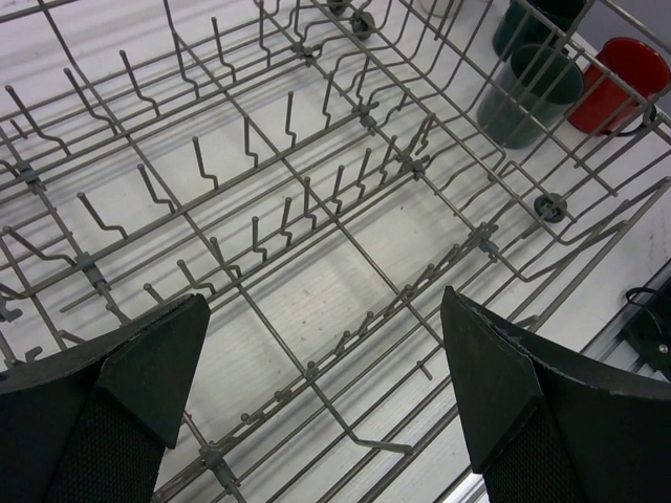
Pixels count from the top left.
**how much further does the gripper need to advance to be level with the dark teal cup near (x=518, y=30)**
342 mm

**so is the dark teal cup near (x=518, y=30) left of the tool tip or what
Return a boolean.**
False

